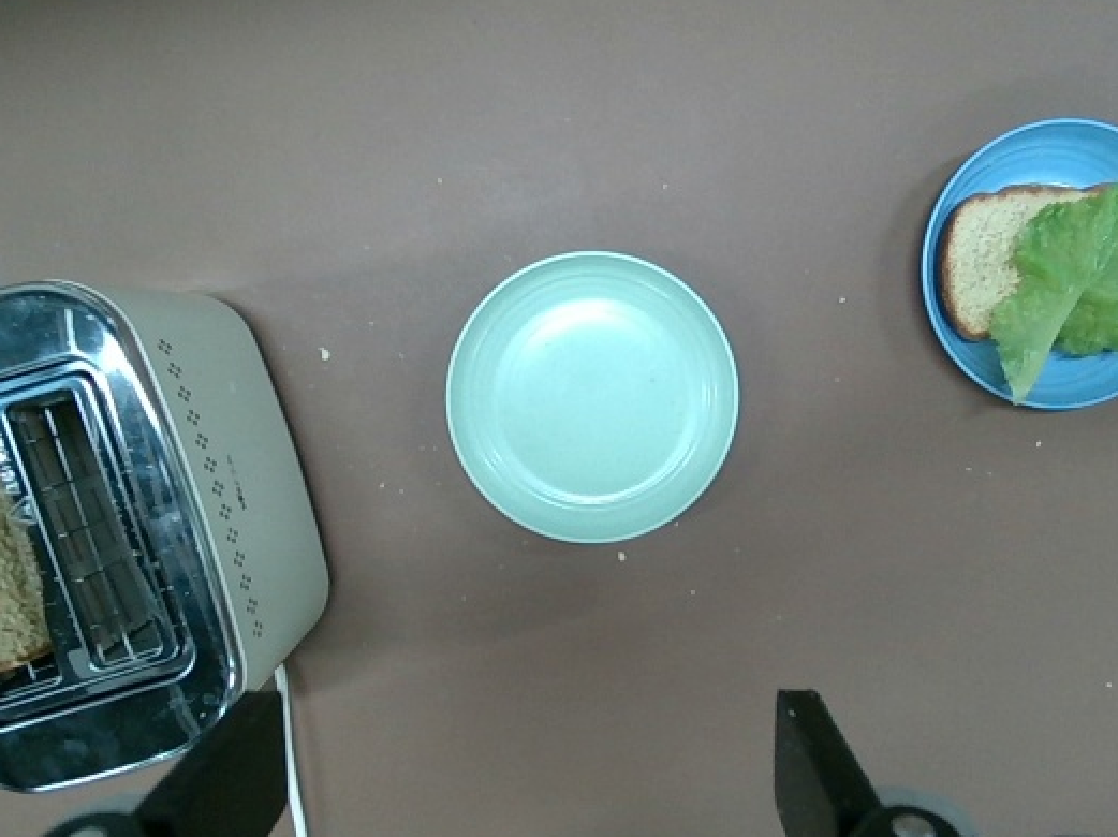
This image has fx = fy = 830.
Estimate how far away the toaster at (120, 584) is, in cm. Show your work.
Physical size: about 24.2 cm
Opposite edges: (74, 285), (148, 762)
Size in the image = sqrt((148 - 74)^2 + (762 - 285)^2) = 483 px
Depth = focal length * physical size / size in the image = 830 * 24.2 / 483 = 41.6 cm
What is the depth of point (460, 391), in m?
0.570
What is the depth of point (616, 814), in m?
0.614
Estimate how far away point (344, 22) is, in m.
0.568
